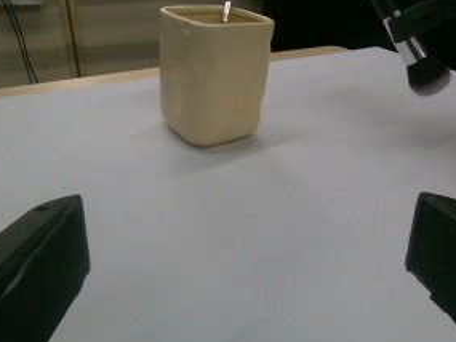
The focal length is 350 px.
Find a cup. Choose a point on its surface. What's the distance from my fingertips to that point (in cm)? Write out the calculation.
Where the fingertips would meet: at (242, 208), depth ≈ 11.4 cm
Cup: at (218, 71), depth ≈ 27.9 cm
Ahead = object depth − fingertip depth = 27.9 − 11.4 = 16.5 cm
Right of the fingertips ≈ -0.6 cm
Down from the fingertips ≈ -10.0 cm
Distance = √(ahead² + right² + down²) = √(16.5² + (-0.6)² + (-10.0)²) = 19.3 cm
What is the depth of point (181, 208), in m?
0.254
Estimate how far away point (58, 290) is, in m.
0.077
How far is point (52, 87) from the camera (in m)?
0.478
